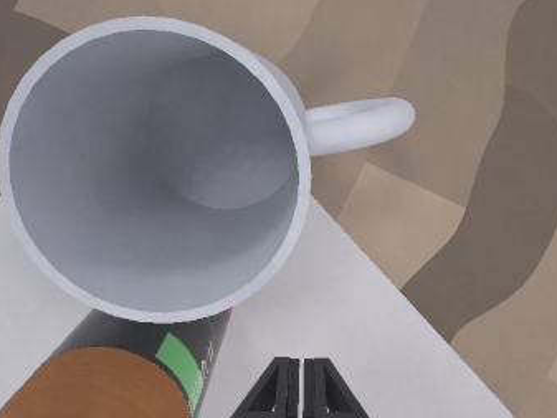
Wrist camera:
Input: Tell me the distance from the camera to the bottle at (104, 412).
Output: Depth: 14.2 centimeters.
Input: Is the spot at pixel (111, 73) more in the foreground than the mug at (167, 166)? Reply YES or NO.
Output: YES.
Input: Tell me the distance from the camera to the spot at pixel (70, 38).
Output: Roughly 12.1 centimeters from the viewpoint.
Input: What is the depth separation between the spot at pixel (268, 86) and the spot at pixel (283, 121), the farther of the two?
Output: 11.0 centimeters behind.
